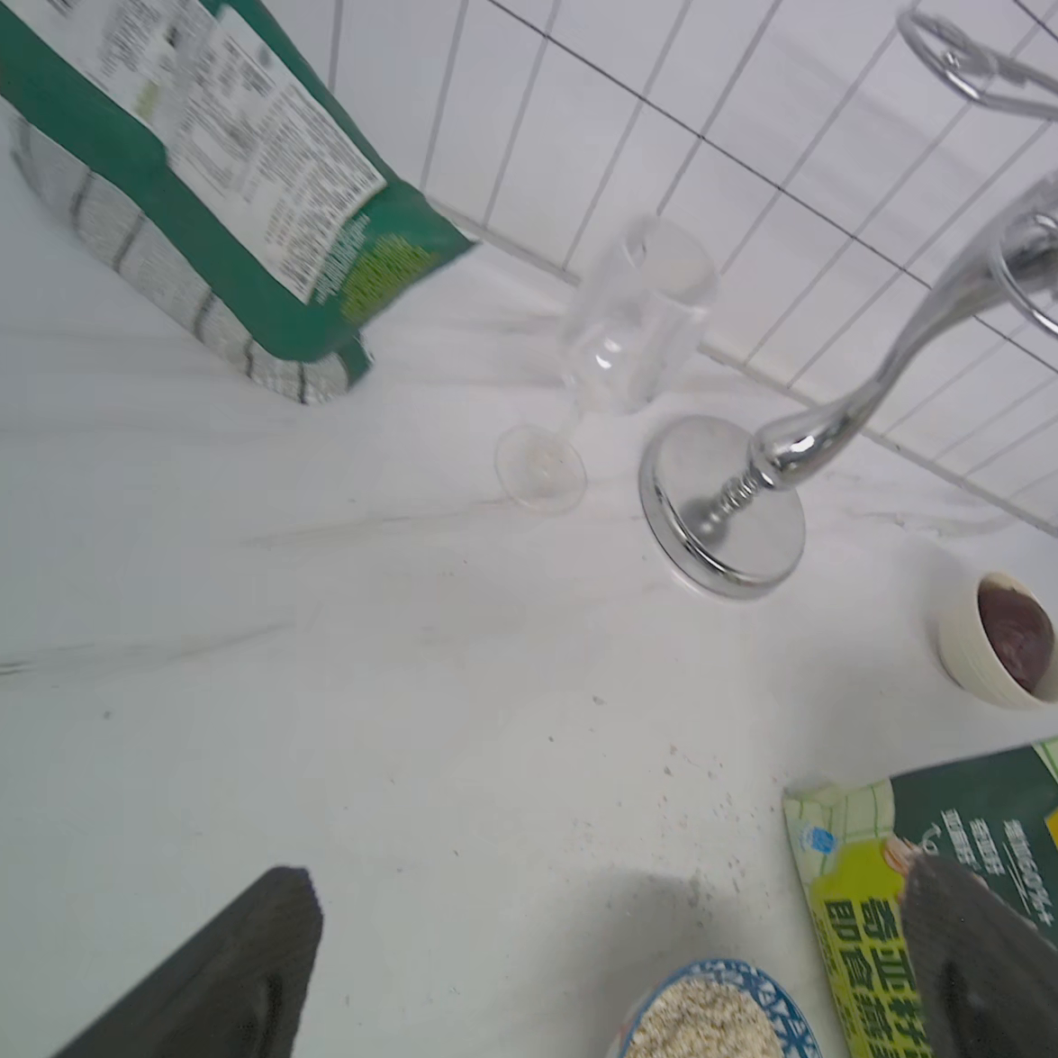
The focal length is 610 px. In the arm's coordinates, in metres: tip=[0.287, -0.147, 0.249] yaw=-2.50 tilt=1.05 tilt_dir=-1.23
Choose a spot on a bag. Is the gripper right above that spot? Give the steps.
Bag: at (192, 151)
Spot straight below the gripper: (348, 899)
Error right in the image ≈ -0.137 m
Error up in the image ≈ 0.290 m
Image right, in the arm's axes = (cos(yaw), sin(yaw)) = (cos(-2.50), sin(-2.50)) = (-0.801, -0.598)
Image up, in the arm's axes = (-sin(yaw), cos(yaw)) = (0.598, -0.801)
Move = error right × image right + error up × image up = -0.137 × (-0.801, -0.598) + 0.290 × (0.598, -0.801) = (0.283, -0.150) m
New position = tip + move = (0.287, -0.147) + (0.283, -0.150) = (0.570, -0.297) m
Distance to move = √(0.283² + (-0.150)²) = 0.320 m
Lined up (within 0.02 m)? 0.320 ≥ 0.02, so no
